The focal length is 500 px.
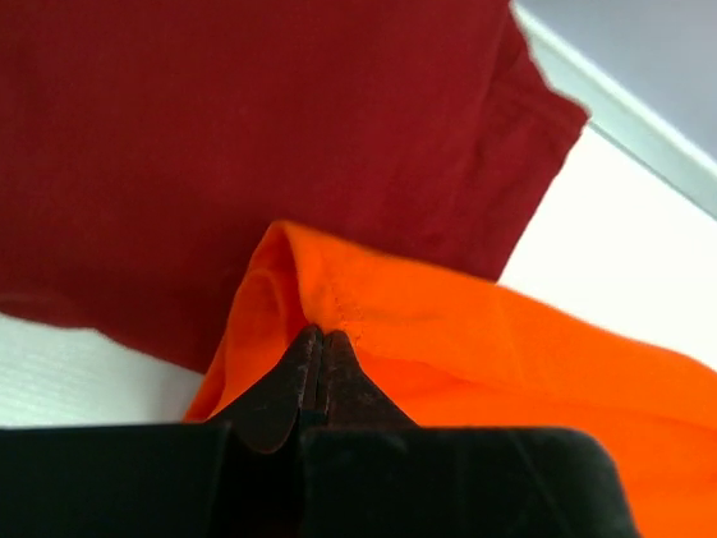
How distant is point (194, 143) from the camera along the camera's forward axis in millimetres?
181

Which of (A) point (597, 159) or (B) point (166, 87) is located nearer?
(B) point (166, 87)

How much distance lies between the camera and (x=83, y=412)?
187 mm

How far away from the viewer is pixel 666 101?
30.8 centimetres

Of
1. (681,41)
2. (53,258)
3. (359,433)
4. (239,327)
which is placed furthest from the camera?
(681,41)

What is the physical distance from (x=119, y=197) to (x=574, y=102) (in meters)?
0.220

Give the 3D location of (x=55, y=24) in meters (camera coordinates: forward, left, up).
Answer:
(0.168, 0.103, 0.083)

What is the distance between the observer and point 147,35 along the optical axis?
0.177m

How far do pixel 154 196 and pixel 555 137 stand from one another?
0.195m

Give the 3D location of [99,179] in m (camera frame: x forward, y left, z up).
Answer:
(0.170, 0.089, 0.031)

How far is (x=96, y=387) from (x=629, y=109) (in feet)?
1.081

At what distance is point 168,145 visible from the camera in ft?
0.583

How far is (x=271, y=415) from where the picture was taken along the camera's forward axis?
0.272ft

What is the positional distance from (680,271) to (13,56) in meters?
0.363

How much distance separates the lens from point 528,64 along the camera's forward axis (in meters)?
0.252

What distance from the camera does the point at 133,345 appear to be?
0.592 feet

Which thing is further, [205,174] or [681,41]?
[681,41]

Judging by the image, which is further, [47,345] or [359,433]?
[47,345]

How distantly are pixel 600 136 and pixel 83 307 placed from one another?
284mm

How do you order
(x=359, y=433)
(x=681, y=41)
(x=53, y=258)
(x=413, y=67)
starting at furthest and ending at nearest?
(x=681, y=41) > (x=413, y=67) > (x=53, y=258) > (x=359, y=433)

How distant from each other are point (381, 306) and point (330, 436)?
0.554 feet

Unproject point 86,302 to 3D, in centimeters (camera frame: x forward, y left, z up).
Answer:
(16.9, 9.4, -1.1)

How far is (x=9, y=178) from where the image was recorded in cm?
16.2
